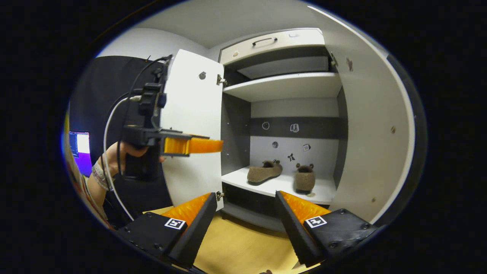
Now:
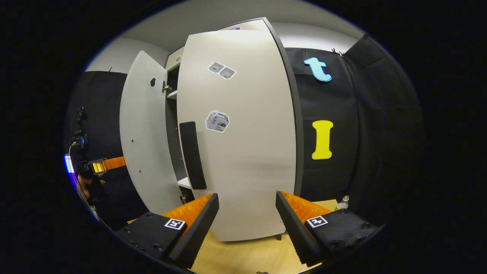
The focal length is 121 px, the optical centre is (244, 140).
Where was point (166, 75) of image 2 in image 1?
[222, 69]
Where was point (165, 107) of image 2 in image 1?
[221, 101]
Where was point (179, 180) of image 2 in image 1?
[222, 175]
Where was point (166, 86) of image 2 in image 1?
[223, 79]
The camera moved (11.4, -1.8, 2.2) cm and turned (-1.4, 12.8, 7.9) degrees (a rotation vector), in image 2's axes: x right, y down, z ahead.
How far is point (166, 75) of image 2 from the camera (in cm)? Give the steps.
Same point in image 1: (222, 69)
Lens distortion: too large to triangulate
Depth by eye ≈ 41.8 cm
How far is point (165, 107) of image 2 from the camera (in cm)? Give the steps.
Same point in image 1: (221, 101)
Lens distortion: too large to triangulate
Depth by eye ≈ 45.1 cm
